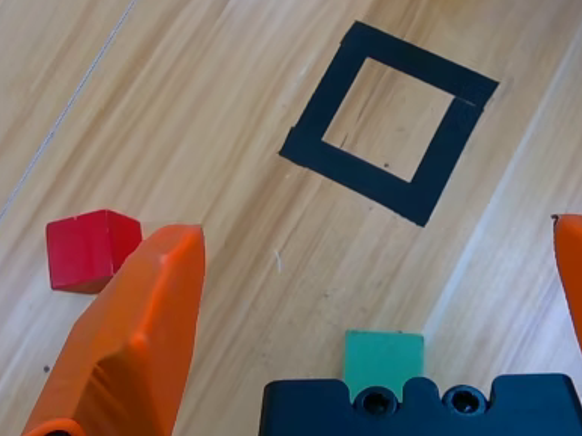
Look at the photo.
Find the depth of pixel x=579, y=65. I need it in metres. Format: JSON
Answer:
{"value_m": 0.343}
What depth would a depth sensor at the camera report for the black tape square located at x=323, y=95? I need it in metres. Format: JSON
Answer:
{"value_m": 0.380}
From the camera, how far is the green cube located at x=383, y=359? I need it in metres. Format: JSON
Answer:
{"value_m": 0.298}
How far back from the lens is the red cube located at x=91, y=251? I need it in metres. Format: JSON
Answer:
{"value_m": 0.351}
